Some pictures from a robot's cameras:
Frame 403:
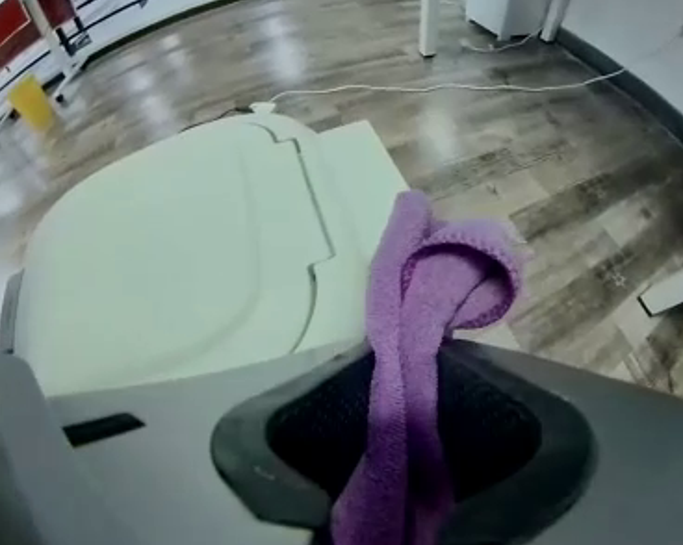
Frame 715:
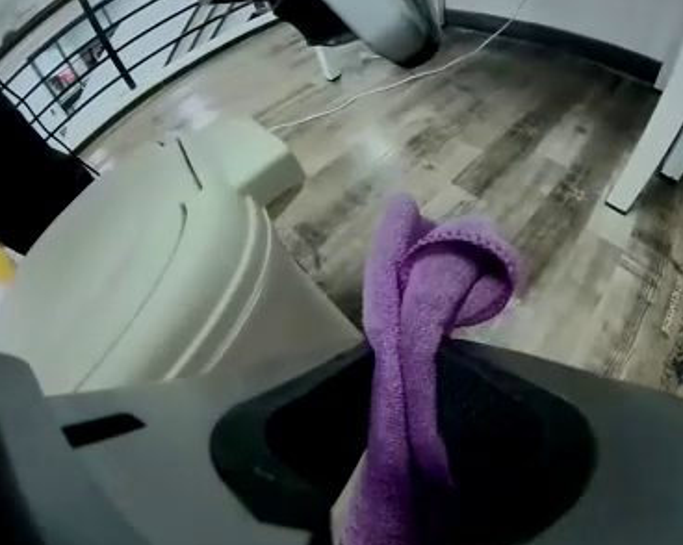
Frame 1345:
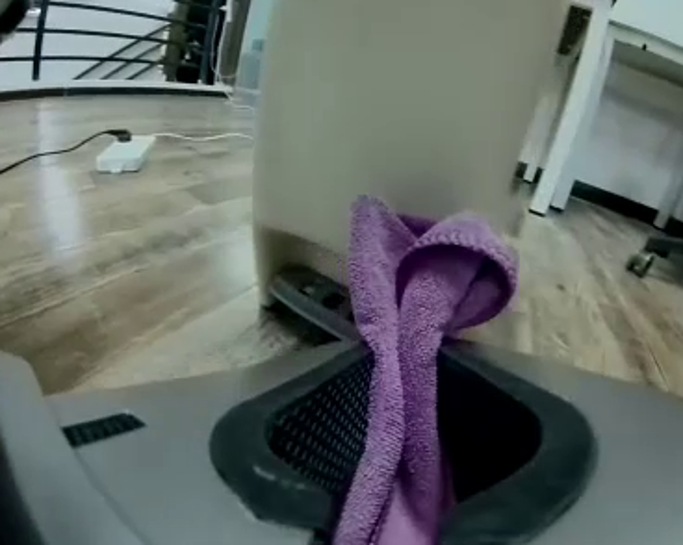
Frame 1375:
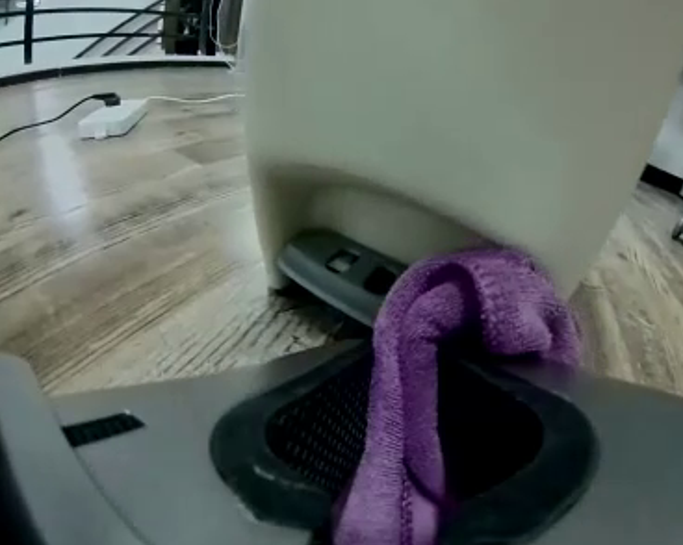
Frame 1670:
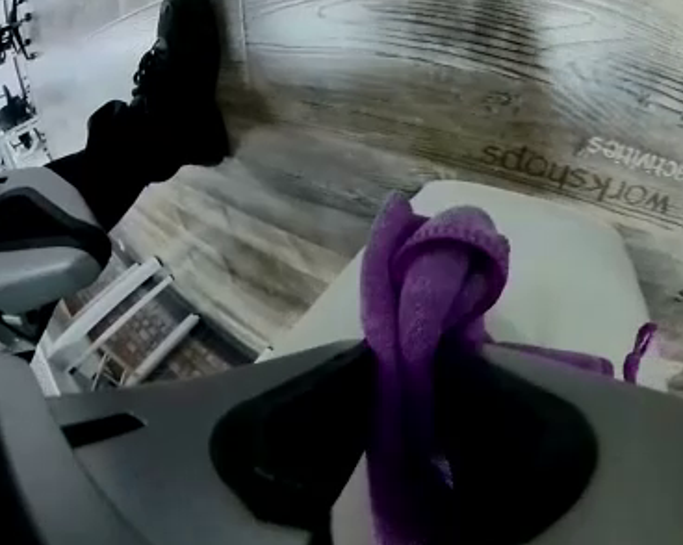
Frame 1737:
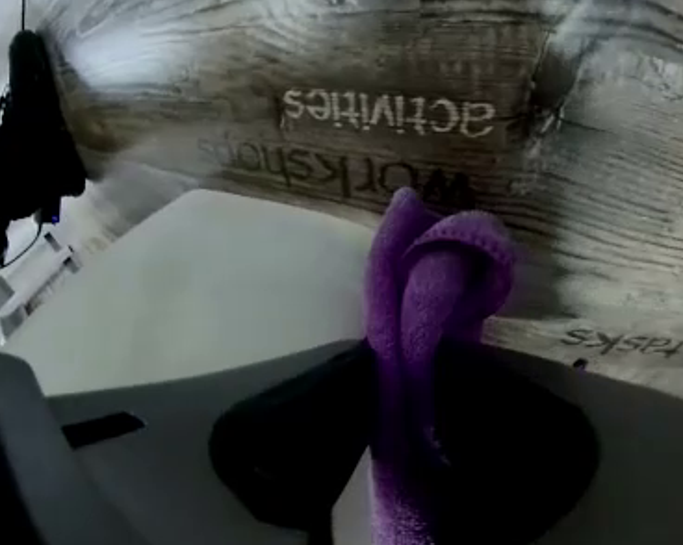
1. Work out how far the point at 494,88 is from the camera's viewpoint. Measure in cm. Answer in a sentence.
The depth is 7.6 cm.
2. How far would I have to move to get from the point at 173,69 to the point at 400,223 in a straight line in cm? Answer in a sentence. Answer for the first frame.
I'd say 162.7 cm.
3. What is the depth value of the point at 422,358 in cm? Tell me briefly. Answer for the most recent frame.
9.6 cm or so.
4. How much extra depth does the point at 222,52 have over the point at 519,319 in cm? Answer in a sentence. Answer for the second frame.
I'd say 137.0 cm.
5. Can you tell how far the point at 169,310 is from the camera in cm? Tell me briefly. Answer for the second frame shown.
11.4 cm, roughly.
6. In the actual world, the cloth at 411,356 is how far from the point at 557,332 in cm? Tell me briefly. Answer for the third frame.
Around 29.5 cm, point to point.
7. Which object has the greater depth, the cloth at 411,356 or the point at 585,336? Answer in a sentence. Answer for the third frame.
It would be the point at 585,336.
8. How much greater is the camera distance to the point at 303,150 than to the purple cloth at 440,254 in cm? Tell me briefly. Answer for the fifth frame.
Looks like 25.6 cm.
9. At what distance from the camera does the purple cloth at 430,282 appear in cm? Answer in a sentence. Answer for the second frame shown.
The purple cloth at 430,282 sits about 9.9 cm away.
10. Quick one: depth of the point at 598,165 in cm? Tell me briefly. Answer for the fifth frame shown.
Close to 16.3 cm.
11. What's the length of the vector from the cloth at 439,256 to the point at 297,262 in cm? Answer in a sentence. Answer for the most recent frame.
They're about 8.5 cm apart.
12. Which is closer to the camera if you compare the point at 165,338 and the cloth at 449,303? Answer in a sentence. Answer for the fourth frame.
The cloth at 449,303 is in front.
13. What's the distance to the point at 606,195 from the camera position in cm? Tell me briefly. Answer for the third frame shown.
104.7 cm from the camera.
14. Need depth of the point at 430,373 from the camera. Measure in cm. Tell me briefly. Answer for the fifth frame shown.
Around 9.7 cm.
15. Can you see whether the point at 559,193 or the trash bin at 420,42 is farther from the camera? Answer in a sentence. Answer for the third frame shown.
The farther one is the point at 559,193.
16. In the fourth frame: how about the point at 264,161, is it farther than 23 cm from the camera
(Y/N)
N
